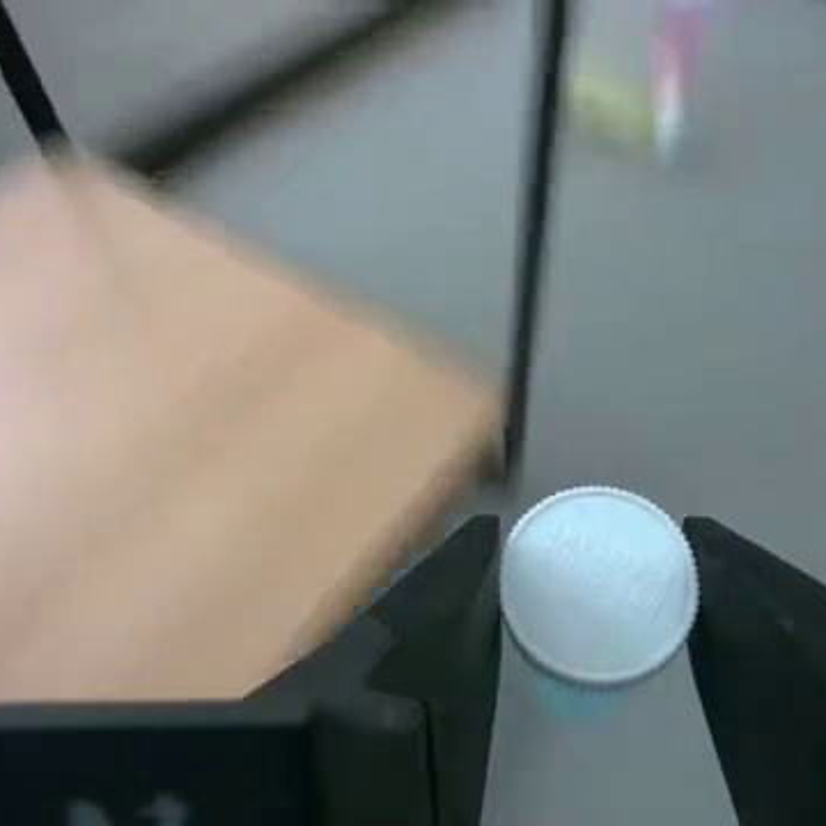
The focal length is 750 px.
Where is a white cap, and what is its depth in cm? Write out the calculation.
Location: (597, 586)
Edges: (599, 487), (599, 684)
Size in pixels = 684 − 487 = 197 px
Physical size ≈ 2.5 cm
Distance from the camera = focal length × physical size / size in pixels = 750 × 2.5 / 197 = 9.5 cm
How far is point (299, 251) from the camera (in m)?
0.312
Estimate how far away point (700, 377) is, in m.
0.283
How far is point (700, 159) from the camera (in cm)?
36.5
